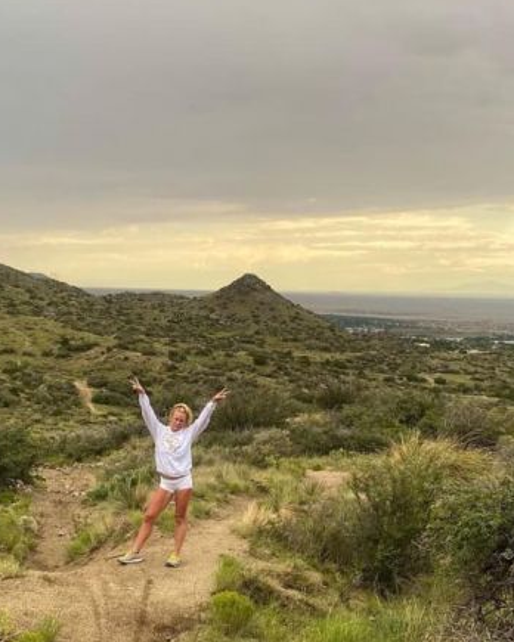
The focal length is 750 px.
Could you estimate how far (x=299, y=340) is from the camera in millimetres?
62516

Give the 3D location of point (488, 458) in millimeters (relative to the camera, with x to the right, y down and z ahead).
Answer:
(4745, 2859, 16301)

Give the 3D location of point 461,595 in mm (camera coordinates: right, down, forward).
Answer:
(1947, 2655, 7577)

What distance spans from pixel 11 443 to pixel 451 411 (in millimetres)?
12561

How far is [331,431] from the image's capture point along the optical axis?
20.4m

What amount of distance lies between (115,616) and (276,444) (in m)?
11.6

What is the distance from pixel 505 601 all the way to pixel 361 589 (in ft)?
11.8

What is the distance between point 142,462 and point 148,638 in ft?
34.9

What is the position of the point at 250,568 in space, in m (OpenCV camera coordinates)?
(-0.10, 3.05, 9.36)

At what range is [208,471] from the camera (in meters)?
15.4

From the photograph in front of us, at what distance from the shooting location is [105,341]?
45.4 m

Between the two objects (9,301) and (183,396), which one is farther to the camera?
(9,301)

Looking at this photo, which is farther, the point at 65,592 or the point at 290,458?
the point at 290,458

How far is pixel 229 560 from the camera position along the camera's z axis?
9.51m

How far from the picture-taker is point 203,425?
9623 mm

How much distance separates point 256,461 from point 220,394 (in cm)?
867

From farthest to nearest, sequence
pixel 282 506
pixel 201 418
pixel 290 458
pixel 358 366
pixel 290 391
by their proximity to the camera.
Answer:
1. pixel 358 366
2. pixel 290 391
3. pixel 290 458
4. pixel 282 506
5. pixel 201 418

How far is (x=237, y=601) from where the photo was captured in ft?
26.6

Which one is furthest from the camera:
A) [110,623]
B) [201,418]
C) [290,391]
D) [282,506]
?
[290,391]

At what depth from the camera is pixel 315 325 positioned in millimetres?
75518

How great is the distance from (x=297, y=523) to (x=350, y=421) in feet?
39.3

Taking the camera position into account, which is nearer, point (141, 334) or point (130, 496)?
point (130, 496)

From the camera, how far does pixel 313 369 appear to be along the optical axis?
45035 mm
